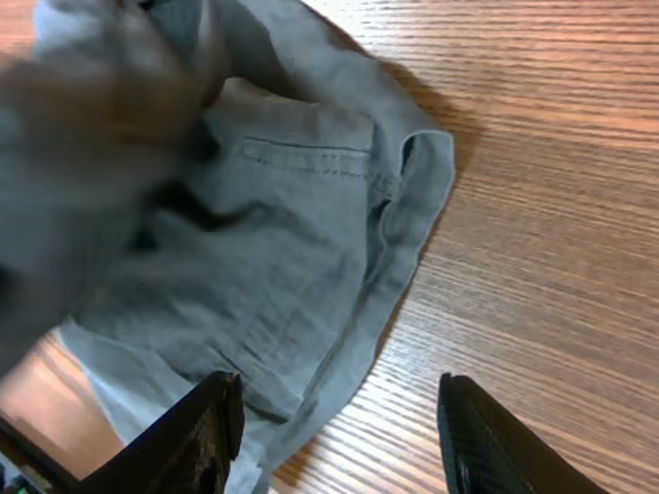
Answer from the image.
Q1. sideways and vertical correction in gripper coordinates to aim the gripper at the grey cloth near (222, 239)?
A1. Left by 6.6 cm; down by 5.9 cm.

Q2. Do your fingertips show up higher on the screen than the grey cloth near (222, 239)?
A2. No.

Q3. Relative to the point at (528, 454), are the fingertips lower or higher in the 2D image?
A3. Higher.

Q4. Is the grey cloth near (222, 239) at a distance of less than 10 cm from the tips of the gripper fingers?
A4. No.

